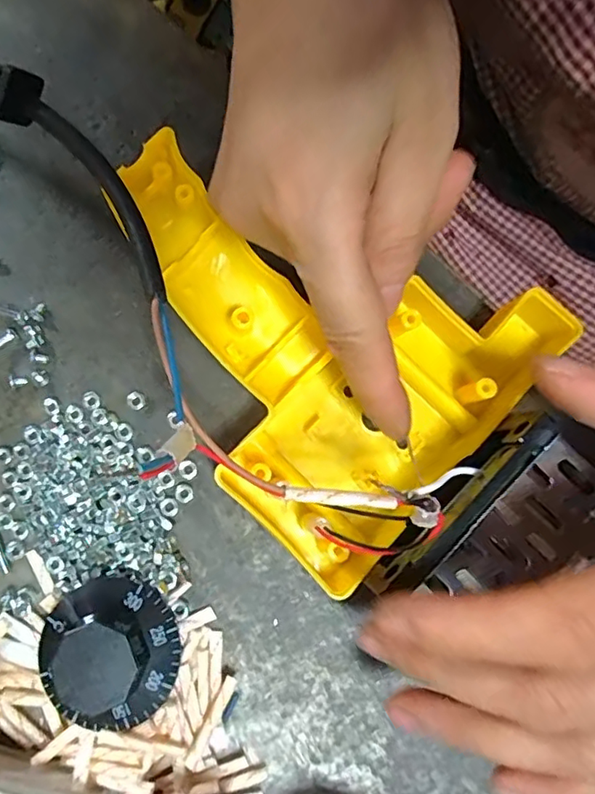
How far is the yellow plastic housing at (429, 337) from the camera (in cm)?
20.0
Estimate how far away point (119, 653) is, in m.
0.170
